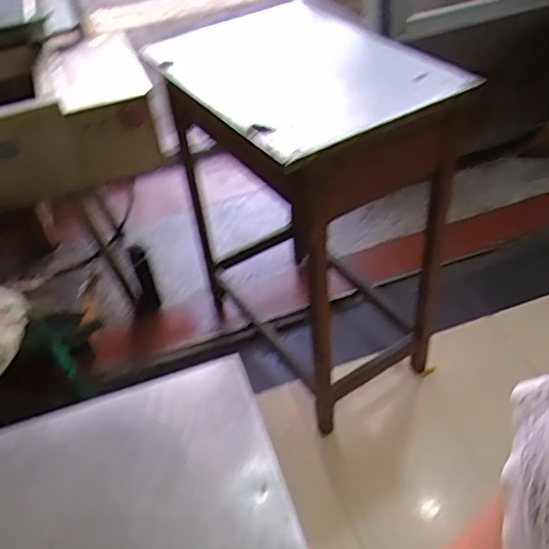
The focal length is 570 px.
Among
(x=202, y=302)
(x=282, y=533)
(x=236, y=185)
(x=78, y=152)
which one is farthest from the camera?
(x=236, y=185)

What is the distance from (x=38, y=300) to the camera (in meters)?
1.631

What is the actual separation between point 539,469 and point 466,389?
128.7cm

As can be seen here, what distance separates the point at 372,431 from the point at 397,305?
0.391 meters

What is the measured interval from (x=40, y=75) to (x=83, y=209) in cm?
50.7

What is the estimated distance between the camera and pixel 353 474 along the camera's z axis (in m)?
1.378

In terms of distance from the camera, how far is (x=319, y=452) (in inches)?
54.43

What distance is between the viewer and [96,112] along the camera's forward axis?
141.3 centimetres

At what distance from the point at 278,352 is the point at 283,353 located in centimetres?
1.6

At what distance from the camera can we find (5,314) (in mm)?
1157

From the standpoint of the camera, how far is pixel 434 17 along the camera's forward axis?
150.9cm

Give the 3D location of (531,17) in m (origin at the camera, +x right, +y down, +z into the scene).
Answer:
(0.722, -0.721, 1.592)

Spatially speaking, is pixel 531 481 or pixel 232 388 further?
pixel 232 388

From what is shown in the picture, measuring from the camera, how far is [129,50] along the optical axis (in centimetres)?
149.3

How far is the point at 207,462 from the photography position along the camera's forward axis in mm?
693

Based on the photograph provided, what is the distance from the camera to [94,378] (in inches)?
64.46

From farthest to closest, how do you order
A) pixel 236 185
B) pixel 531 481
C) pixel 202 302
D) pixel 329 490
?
1. pixel 236 185
2. pixel 202 302
3. pixel 329 490
4. pixel 531 481

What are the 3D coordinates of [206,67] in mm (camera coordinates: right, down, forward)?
(-162, -497, 1372)

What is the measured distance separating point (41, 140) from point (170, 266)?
0.510 m

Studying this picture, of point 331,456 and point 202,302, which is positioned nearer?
point 331,456

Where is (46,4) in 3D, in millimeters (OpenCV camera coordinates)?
(-620, -734, 1564)

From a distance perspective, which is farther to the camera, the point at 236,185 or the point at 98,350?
the point at 236,185

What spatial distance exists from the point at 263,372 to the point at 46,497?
2.916 ft
